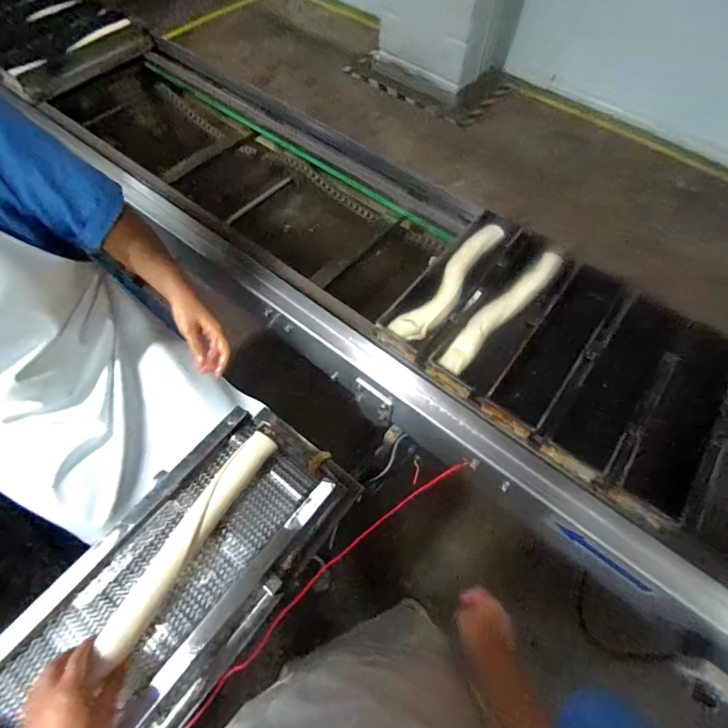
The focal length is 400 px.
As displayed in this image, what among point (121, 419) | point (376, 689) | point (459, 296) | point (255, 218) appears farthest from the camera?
point (255, 218)

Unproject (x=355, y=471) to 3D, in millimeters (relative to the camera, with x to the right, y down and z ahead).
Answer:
(-24, 340, 1258)

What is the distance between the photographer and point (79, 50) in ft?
3.729

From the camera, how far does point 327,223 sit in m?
1.167

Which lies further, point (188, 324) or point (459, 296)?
point (459, 296)

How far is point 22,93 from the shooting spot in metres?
1.068

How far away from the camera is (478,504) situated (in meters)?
1.318

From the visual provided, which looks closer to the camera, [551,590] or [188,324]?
[188,324]

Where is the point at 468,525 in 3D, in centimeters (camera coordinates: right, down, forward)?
(35.2, 54.3, 131.5)

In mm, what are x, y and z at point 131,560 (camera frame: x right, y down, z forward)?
(-348, 296, 610)

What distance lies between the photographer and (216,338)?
67.4cm

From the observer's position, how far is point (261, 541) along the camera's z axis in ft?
2.008

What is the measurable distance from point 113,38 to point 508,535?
6.170 feet

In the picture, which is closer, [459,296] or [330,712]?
[330,712]

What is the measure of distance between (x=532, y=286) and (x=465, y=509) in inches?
34.23

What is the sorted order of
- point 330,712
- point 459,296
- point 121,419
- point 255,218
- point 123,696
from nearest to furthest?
point 330,712, point 123,696, point 459,296, point 121,419, point 255,218

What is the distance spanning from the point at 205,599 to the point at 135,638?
0.088 meters

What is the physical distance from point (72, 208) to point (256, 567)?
2.083ft

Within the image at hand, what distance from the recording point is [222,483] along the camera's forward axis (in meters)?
0.612

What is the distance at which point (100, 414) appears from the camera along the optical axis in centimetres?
78.1

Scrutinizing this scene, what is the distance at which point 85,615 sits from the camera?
57.4cm

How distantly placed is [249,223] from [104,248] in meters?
0.441

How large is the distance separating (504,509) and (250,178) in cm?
129.1
